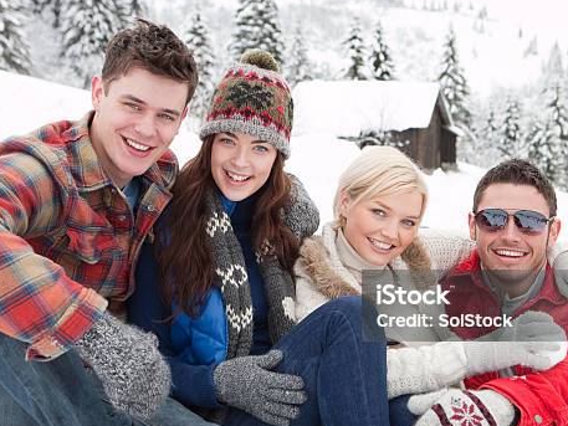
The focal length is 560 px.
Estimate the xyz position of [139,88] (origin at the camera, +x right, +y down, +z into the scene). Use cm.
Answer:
(-66, -57, 257)

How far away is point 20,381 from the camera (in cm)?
202

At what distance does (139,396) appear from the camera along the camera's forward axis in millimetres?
1983

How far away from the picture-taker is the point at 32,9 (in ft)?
94.8

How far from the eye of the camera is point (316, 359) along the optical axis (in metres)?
2.40

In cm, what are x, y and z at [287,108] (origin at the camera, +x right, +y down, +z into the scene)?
(2, -58, 309)

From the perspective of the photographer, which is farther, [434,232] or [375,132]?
[375,132]

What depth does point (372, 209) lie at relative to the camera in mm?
2991

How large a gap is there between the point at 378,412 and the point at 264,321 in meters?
0.89

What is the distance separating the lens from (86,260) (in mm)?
2495

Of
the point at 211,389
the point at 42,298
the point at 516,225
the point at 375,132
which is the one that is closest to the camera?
the point at 42,298

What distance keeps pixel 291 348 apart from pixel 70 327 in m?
0.99

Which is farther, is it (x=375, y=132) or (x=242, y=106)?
(x=375, y=132)

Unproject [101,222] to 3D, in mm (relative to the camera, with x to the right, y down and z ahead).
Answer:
(-825, 45, 2535)

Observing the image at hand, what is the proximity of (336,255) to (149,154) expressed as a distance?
1.12 m

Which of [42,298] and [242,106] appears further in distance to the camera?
[242,106]

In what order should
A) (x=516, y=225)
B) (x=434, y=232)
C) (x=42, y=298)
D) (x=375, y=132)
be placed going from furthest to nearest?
(x=375, y=132) > (x=434, y=232) > (x=516, y=225) > (x=42, y=298)

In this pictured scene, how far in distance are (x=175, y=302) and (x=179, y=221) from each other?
16.3 inches

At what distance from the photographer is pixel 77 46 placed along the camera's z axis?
27560mm

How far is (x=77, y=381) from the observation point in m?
2.06

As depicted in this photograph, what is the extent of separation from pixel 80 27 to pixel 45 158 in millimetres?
28148

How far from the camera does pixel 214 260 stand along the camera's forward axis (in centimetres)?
282

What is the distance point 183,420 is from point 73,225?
0.96 meters
